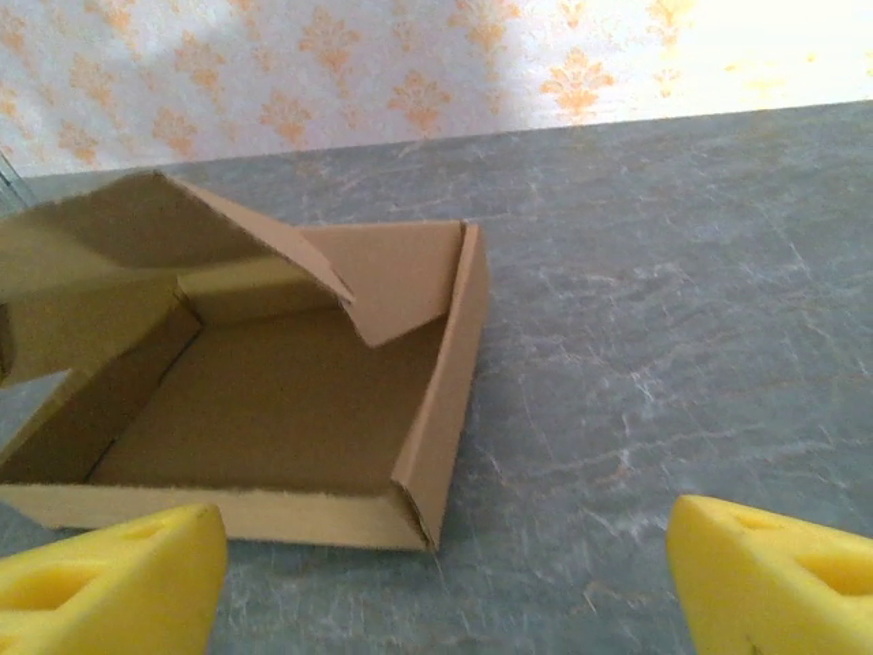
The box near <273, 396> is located 212 mm from the end effector's fingertips.
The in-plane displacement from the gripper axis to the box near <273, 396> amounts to 91 mm to the left and 88 mm down.
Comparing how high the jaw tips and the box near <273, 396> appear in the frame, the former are lower.
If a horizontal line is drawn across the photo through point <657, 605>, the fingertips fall above it.
